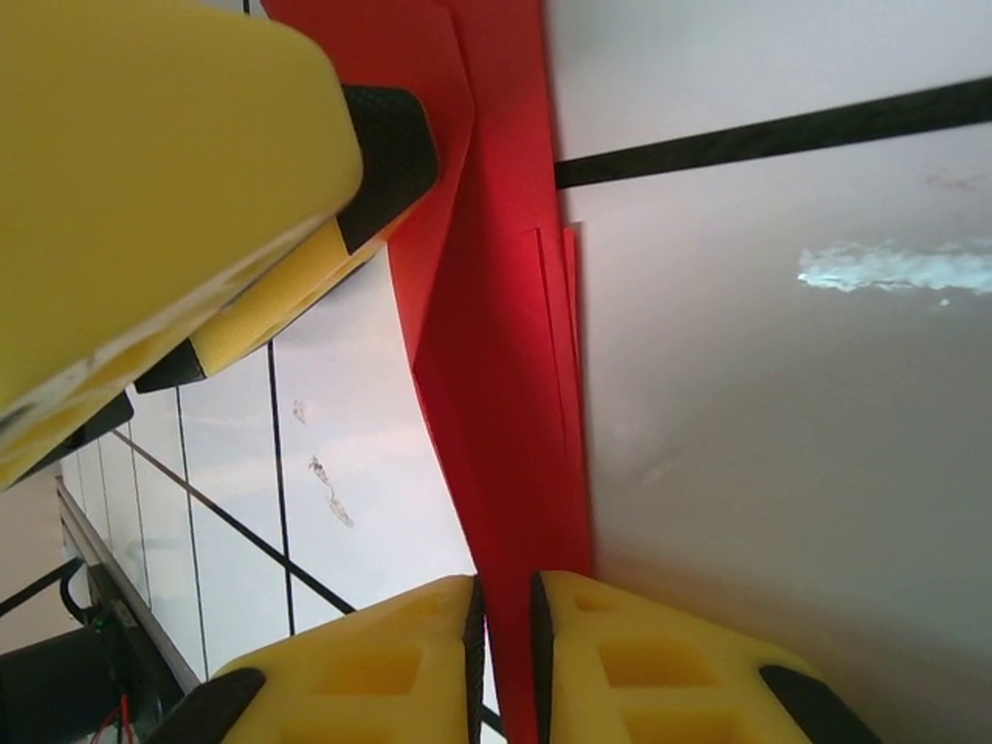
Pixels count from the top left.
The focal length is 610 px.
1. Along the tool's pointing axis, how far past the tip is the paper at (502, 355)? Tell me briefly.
Around 0.022 metres forward.
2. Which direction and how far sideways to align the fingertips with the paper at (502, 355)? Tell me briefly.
0.001 metres left, more or less.
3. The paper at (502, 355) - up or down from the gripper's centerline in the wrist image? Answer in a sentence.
Camera frame says up.
